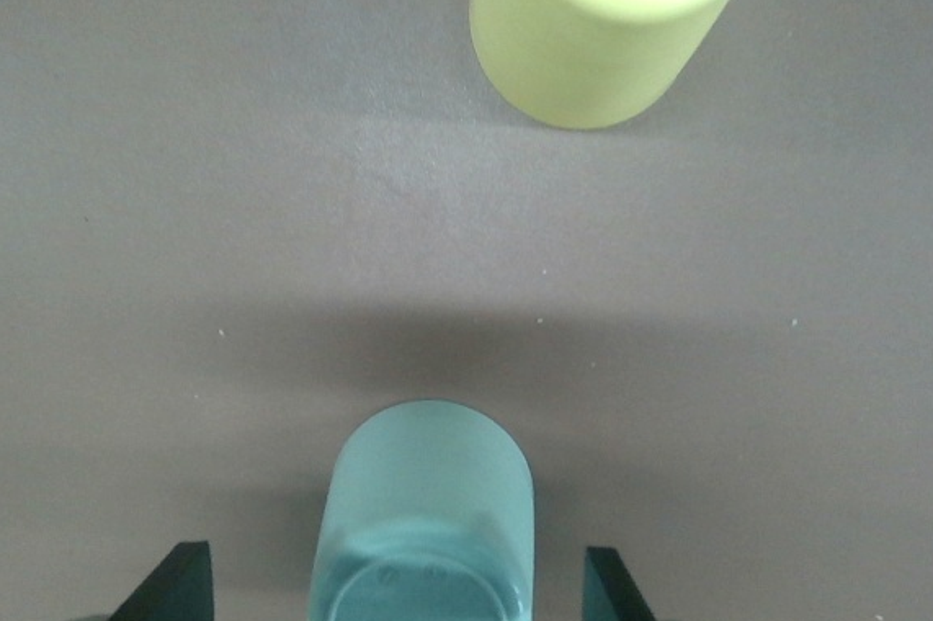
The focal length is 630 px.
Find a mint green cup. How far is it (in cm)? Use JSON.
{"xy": [422, 567], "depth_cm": 14.8}
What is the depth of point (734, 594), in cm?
23.3
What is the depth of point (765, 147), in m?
0.212
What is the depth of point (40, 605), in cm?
24.6
